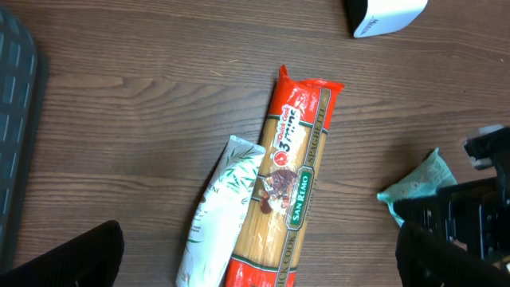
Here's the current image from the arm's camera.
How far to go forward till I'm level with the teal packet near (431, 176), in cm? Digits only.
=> 22.9
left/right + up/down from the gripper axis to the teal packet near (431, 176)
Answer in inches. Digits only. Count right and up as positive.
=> 9.6, -4.9
